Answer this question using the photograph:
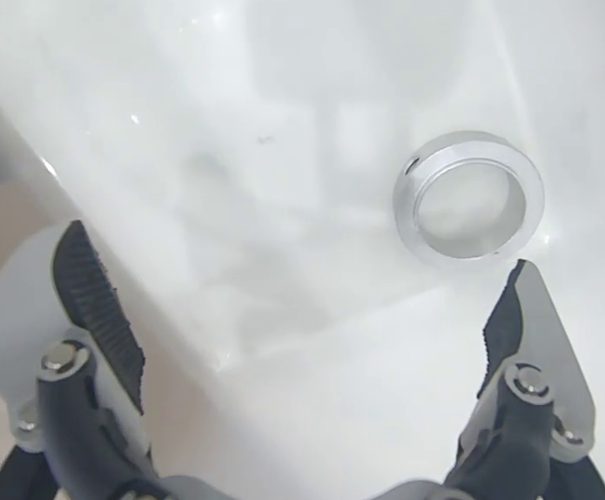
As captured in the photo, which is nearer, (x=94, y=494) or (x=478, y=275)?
(x=94, y=494)

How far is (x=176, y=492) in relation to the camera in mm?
63

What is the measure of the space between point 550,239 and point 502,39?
0.077 m

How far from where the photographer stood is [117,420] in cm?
7.6

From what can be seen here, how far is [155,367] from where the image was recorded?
0.187m

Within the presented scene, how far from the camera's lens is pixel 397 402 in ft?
0.678

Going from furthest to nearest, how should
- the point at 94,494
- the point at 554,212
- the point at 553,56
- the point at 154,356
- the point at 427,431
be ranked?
the point at 427,431 > the point at 154,356 > the point at 554,212 > the point at 553,56 > the point at 94,494

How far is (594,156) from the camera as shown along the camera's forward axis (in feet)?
0.470

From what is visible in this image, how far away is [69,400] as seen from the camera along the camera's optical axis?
0.072 metres

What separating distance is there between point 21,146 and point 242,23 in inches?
4.08

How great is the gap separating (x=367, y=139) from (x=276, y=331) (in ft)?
0.318

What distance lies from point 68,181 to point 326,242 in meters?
0.111

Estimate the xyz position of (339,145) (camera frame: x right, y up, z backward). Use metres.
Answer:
(0.014, 0.038, -0.152)

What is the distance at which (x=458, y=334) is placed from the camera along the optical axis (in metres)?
0.185

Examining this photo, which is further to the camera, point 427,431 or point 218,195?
point 427,431

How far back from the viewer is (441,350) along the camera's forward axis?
0.190 metres

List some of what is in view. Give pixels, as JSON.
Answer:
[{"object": "silver metal ring", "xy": [471, 207]}]

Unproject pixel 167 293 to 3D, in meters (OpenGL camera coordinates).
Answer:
(-0.062, -0.020, -0.192)
